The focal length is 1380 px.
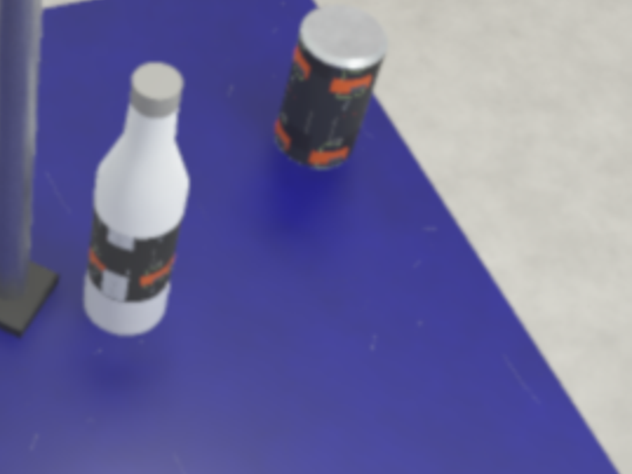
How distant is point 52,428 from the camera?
93.1 centimetres

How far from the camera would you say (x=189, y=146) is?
43.82 inches

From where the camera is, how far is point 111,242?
2.993 ft

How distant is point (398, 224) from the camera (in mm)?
1105

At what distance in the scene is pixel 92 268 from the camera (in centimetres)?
95.2

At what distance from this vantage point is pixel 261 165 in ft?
3.66

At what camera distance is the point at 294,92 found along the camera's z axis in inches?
42.32

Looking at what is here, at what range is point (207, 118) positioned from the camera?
1136 mm
